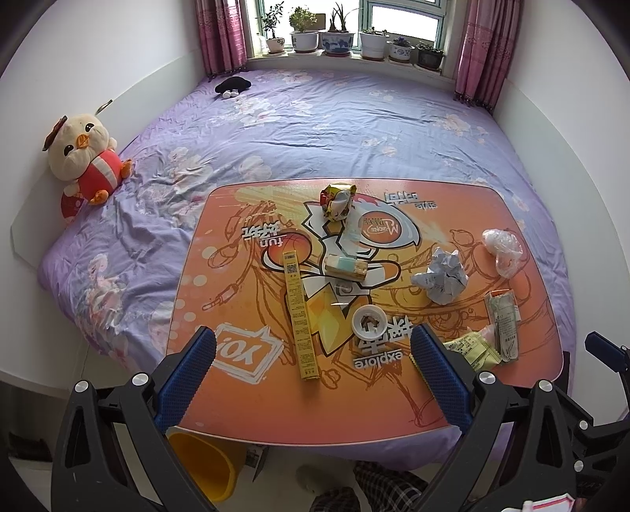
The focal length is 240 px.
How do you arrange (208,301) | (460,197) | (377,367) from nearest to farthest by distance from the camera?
(377,367) < (208,301) < (460,197)

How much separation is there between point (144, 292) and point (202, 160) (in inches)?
22.44

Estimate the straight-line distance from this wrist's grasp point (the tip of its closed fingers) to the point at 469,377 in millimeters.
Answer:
86

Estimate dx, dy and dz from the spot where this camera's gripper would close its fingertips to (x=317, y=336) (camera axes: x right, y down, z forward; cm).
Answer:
(0.4, 4.9, 12.4)

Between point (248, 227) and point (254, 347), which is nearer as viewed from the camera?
point (254, 347)

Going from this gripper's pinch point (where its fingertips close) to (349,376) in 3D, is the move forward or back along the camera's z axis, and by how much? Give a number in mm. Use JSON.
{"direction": "forward", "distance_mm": 99}

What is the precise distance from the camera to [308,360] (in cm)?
22.9

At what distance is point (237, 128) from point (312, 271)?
969mm

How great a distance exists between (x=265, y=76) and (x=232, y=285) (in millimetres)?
1668

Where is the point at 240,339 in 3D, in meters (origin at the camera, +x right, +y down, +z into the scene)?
(-0.083, 0.090, 0.254)

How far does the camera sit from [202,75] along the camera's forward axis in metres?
1.27

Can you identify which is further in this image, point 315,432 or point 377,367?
point 377,367

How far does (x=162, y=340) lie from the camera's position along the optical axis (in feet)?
1.54

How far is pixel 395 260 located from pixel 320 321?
0.13 m

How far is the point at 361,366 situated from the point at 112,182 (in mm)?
1112

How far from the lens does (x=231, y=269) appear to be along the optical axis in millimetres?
303

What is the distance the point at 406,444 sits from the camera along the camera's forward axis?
348 mm

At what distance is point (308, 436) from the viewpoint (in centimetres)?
19.6

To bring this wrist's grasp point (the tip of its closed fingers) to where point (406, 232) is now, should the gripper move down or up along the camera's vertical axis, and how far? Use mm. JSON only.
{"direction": "up", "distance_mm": 74}

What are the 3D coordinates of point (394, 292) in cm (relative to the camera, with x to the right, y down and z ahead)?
(9.7, 3.9, 27.8)

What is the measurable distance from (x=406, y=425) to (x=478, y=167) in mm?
1034

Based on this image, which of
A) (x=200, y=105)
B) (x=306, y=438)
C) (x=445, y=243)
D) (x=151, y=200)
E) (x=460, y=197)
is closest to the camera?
(x=306, y=438)

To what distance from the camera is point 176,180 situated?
0.78 metres

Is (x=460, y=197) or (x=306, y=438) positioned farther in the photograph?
(x=460, y=197)

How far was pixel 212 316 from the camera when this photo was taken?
26.8 centimetres

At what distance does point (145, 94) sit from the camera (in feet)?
2.96

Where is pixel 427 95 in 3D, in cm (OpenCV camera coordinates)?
(71.3, -103.4, 114.1)
